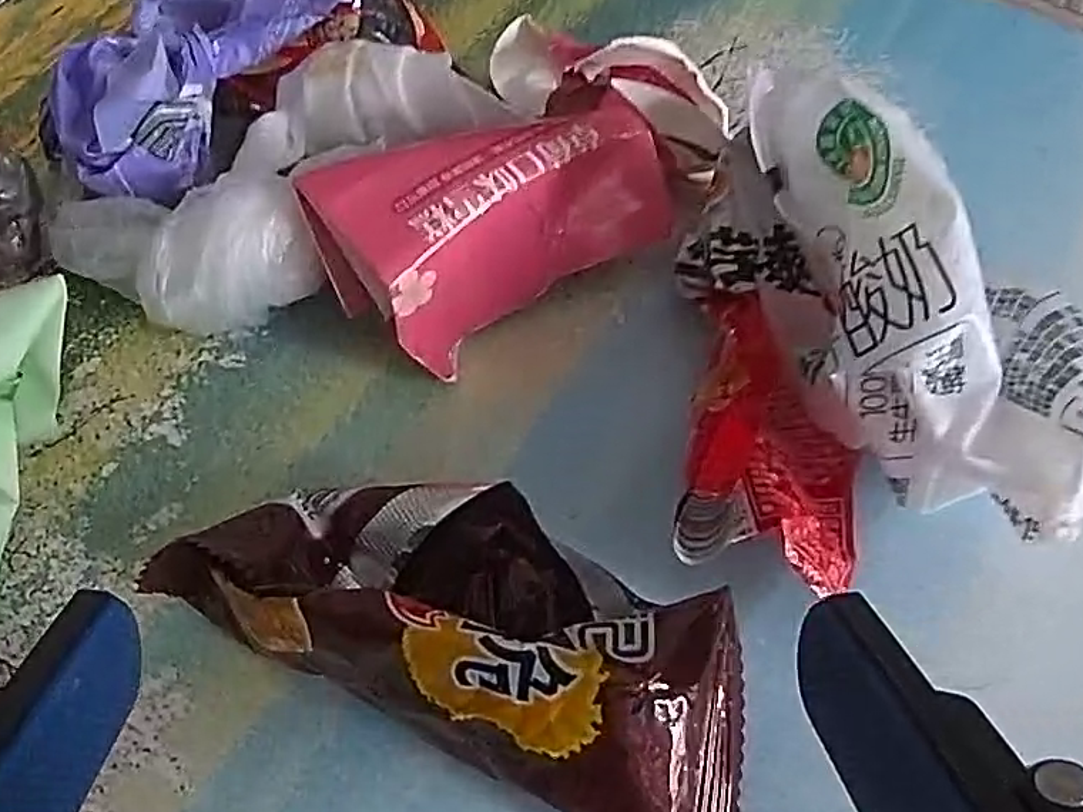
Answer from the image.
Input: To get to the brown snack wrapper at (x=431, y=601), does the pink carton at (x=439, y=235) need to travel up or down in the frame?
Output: down
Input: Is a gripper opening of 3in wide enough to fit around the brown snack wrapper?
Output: Yes.
